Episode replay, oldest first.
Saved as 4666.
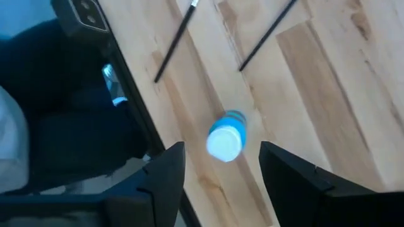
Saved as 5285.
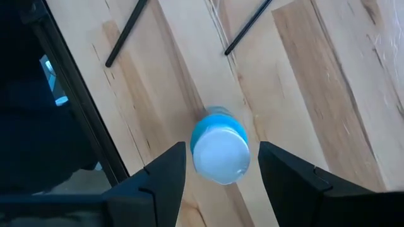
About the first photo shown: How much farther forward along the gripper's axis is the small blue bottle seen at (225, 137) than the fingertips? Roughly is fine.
5 centimeters.
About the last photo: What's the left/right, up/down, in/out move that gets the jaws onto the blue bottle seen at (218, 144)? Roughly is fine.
Move the gripper 0 centimeters to the left, 1 centimeter up and 1 centimeter back.
